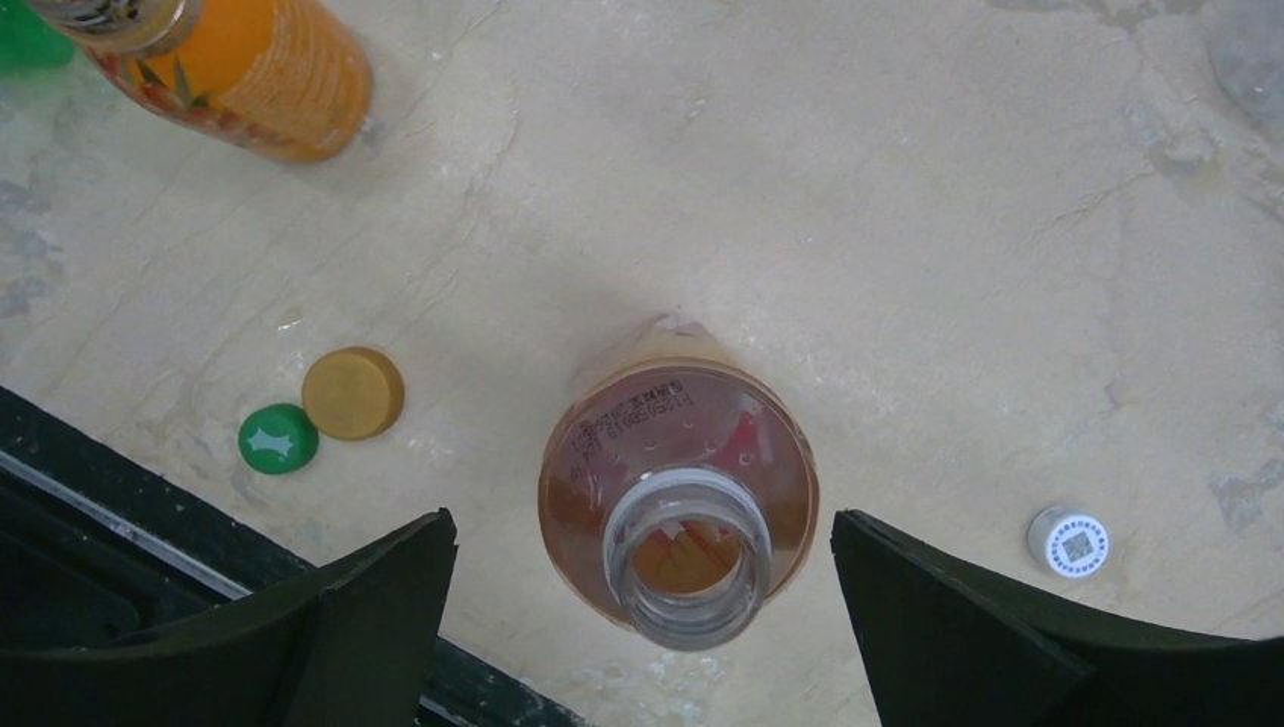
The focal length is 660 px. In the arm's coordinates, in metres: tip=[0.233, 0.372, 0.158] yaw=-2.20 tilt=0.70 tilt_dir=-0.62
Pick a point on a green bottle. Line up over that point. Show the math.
Green bottle: at (38, 49)
Going straight down, the gripper lands at: (643, 533)
Offset right in the image ≈ -0.240 m
Offset up in the image ≈ 0.160 m
Image right, in the arm's axes = (cos(yaw), sin(yaw)) = (cos(-2.20), sin(-2.20)) = (-0.589, -0.808)
Image up, in the arm's axes = (-sin(yaw), cos(yaw)) = (0.808, -0.589)
Move = offset right × image right + offset up × image up = -0.240 × (-0.589, -0.808) + 0.160 × (0.808, -0.589) = (0.271, 0.100) m
Target = tip + move = (0.233, 0.372) + (0.271, 0.100) = (0.504, 0.472) m
Distance to move = √(0.271² + 0.100²) = 0.289 m
Lined up before the move (within 0.02 m)? 0.289 ≥ 0.02, so no
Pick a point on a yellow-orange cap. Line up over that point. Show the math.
Yellow-orange cap: at (355, 390)
Going straight down, the gripper lands at: (643, 533)
Offset right in the image ≈ -0.123 m
Offset up in the image ≈ 0.024 m
Image right, in the arm's axes = (cos(yaw), sin(yaw)) = (cos(-2.20), sin(-2.20)) = (-0.589, -0.808)
Image up, in the arm's axes = (-sin(yaw), cos(yaw)) = (0.808, -0.589)
Move = offset right × image right + offset up × image up = -0.123 × (-0.589, -0.808) + 0.024 × (0.808, -0.589) = (0.092, 0.085) m
Target = tip + move = (0.233, 0.372) + (0.092, 0.085) = (0.325, 0.457) m
Distance to move = √(0.092² + 0.085²) = 0.125 m
Lined up before the move (within 0.02 m)? 0.125 ≥ 0.02, so no
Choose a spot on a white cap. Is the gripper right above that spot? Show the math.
White cap: at (1068, 538)
Going straight down, the gripper lands at: (643, 533)
Offset right in the image ≈ 0.186 m
Offset up in the image ≈ -0.044 m
Image right, in the arm's axes = (cos(yaw), sin(yaw)) = (cos(-2.20), sin(-2.20)) = (-0.589, -0.808)
Image up, in the arm's axes = (-sin(yaw), cos(yaw)) = (0.808, -0.589)
Move = offset right × image right + offset up × image up = 0.186 × (-0.589, -0.808) + (-0.044) × (0.808, -0.589) = (-0.145, -0.124) m
Target = tip + move = (0.233, 0.372) + (-0.145, -0.124) = (0.088, 0.248) m
Distance to move = √((-0.145)² + (-0.124)²) = 0.191 m
Lined up (within 0.02 m)? 0.191 ≥ 0.02, so no
